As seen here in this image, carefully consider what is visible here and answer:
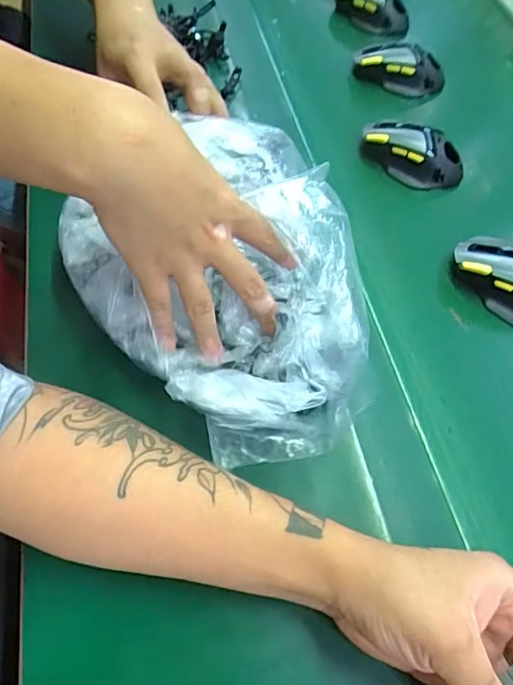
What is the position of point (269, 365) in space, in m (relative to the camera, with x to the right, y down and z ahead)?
(0.010, 0.018, 0.370)

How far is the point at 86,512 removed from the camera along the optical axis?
0.292m

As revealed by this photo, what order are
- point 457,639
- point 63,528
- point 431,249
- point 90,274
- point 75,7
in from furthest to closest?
point 75,7 > point 431,249 > point 90,274 > point 63,528 > point 457,639

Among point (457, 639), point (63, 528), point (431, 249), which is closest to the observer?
point (457, 639)

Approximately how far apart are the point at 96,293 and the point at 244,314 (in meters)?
0.120

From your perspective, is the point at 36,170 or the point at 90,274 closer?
the point at 36,170

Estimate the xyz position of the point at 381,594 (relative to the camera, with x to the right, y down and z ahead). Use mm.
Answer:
(66, 133, 258)

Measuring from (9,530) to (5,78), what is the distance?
26.2 centimetres

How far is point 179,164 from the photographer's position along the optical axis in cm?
27.4

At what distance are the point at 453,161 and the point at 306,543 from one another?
42.2cm

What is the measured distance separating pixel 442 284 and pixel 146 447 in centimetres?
31.5

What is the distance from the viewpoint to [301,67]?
2.051ft

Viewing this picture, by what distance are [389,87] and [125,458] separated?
0.537m

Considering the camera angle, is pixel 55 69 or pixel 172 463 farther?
pixel 172 463

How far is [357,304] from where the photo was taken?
35.9 centimetres

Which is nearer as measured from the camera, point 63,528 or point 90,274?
point 63,528

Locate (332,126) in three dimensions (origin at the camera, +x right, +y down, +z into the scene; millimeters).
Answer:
(96, -273, 619)

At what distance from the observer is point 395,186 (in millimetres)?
522

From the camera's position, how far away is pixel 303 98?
61.3 cm

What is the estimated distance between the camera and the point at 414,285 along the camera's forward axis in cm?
46.1

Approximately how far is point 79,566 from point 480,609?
24.0cm

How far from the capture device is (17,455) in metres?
0.286

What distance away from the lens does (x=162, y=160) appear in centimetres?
26.6
